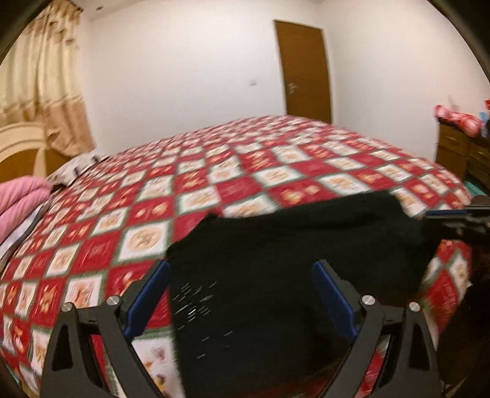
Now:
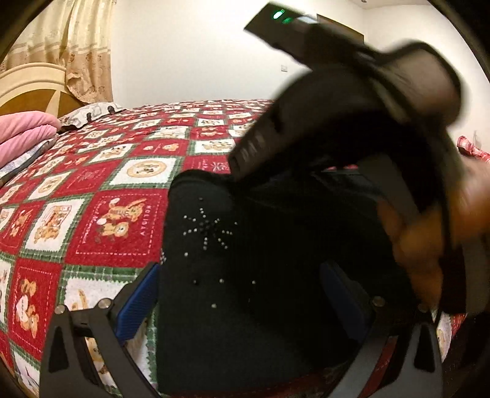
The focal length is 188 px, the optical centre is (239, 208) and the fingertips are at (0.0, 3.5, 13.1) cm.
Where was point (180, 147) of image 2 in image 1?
[168, 207]
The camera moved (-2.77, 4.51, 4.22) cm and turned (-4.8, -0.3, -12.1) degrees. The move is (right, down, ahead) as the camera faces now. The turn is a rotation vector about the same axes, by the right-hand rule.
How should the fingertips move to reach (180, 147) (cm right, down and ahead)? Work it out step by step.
Same point in image 1: (168, 207)
Lens distortion: too large to triangulate
Depth ≈ 29.2 cm
Right of the camera ≈ -9.9 cm
Down from the camera ≈ -10.3 cm
From the fingertips = (right, down, depth) - fingertips = (-9.9, -10.3, 29.2) - (0.0, 3.5, 13.1) = (-9.9, -13.8, 16.1) cm
Between the fingers? no
